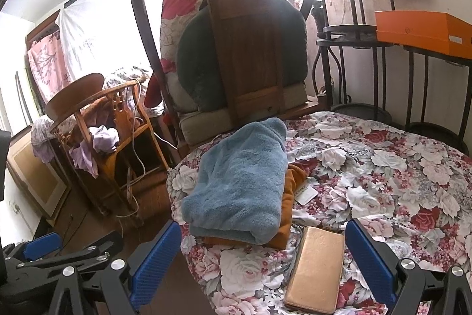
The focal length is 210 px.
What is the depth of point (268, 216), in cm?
30.4
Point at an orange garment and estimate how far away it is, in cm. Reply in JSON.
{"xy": [295, 176], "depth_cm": 45.2}
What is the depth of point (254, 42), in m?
0.51
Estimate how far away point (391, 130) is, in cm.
58.4
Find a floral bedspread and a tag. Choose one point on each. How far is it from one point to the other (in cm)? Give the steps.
Floral bedspread: at (416, 176), depth ≈ 41.2 cm
Tag: at (305, 193), depth ≈ 44.9 cm
Gap in the image plane ≈ 29.2 cm
Depth gap = 44.9 - 41.2 = 3.7 cm
Distance = √(gap in the image plane² + depth gap²) = √(29.2² + 3.7²) = 29.4 cm
